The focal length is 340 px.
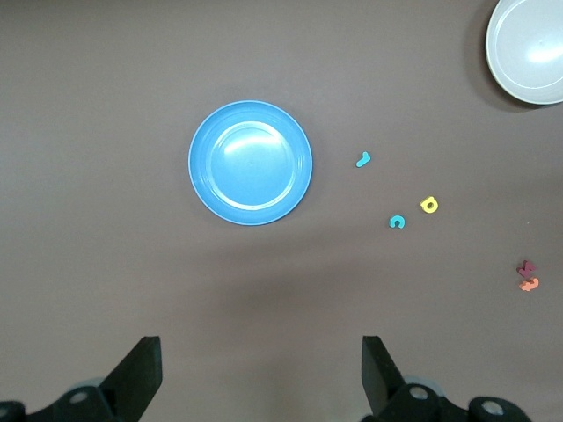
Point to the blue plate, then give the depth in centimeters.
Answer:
(250,163), 56.1 centimeters

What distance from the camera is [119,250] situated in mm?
587

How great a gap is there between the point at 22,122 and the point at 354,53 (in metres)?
0.552

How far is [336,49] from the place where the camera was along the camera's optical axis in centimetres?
54.0

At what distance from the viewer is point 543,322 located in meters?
0.614

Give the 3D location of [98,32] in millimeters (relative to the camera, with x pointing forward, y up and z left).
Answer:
(534, 288, 294)

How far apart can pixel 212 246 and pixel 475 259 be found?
460 millimetres

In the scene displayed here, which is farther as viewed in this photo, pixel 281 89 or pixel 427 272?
pixel 427 272

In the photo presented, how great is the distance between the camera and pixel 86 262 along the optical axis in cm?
59.0

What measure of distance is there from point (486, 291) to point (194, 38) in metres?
0.656

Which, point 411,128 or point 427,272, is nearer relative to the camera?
point 411,128

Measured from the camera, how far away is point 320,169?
22.40 inches

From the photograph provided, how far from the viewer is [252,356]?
24.38 inches

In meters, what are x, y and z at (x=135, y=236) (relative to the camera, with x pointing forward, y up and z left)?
(0.584, -0.038, 0.255)

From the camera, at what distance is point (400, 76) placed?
0.547 metres

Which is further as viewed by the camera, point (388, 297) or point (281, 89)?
point (388, 297)

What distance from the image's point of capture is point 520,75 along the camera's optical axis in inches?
21.30

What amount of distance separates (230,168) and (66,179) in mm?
278
